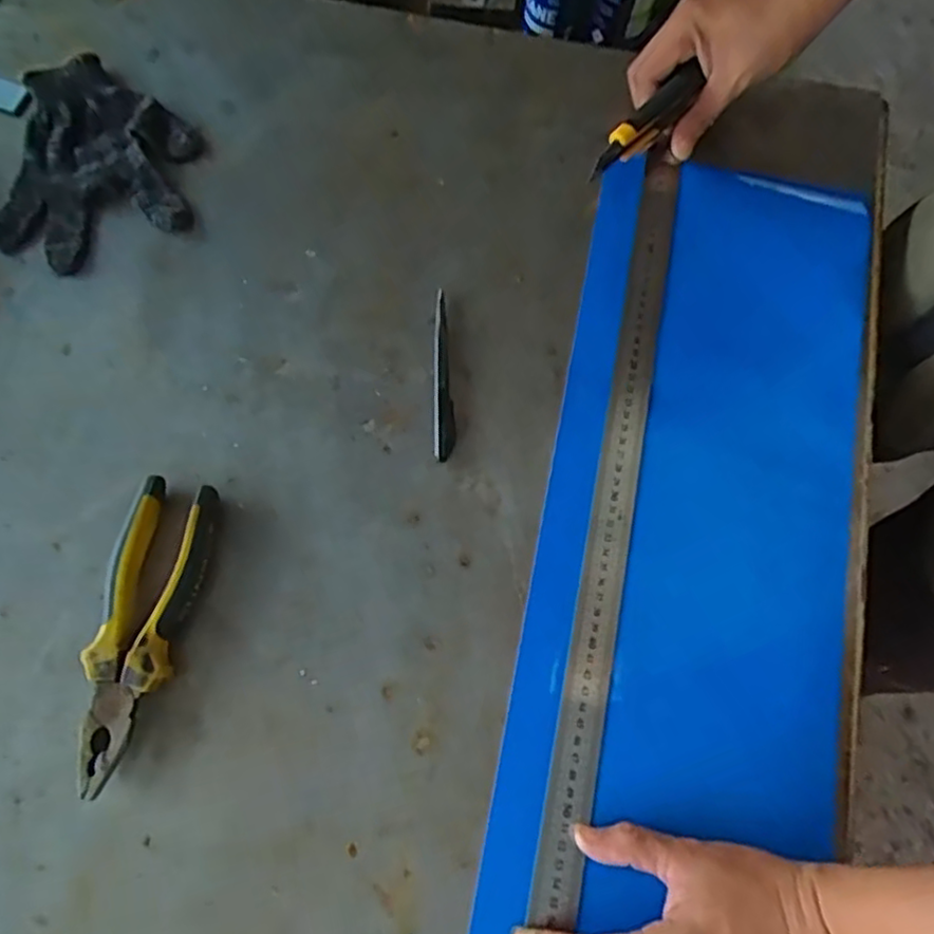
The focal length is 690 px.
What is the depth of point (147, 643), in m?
0.419
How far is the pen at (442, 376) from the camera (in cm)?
49.5
